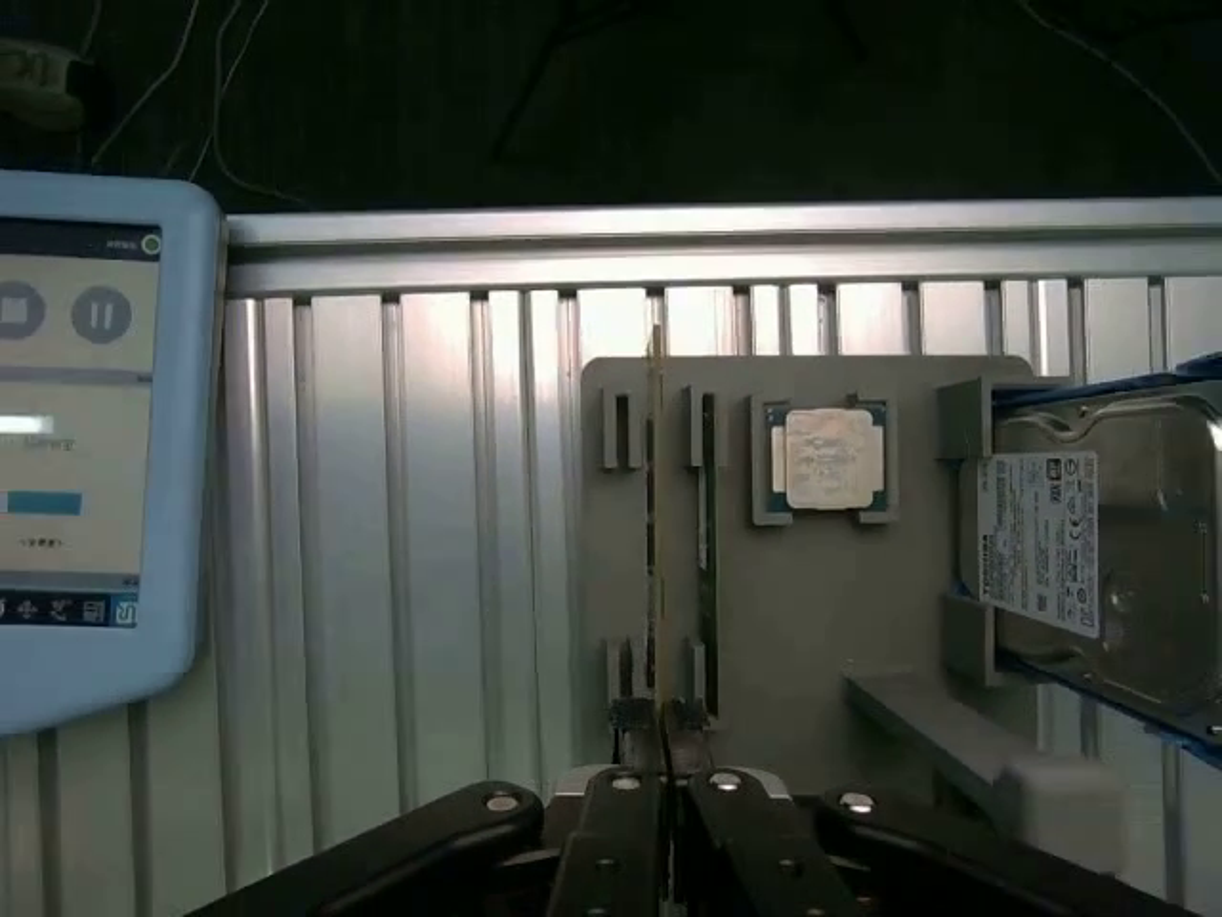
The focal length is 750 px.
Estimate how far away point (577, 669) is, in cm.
33.9
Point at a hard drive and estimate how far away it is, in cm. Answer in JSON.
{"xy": [1131, 453], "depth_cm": 22.9}
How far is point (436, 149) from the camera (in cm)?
118.2
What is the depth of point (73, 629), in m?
0.29
